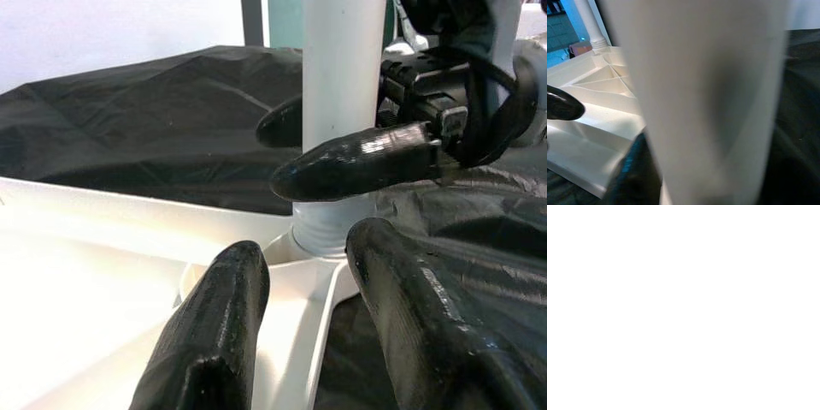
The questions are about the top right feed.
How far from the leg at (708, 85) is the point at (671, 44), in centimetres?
1.5 centimetres

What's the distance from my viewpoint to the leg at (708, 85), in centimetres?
4.9 centimetres

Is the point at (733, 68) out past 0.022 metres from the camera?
yep

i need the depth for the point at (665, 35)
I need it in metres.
0.045 metres

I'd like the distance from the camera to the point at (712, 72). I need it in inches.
1.9 inches

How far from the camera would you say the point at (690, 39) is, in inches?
1.8 inches

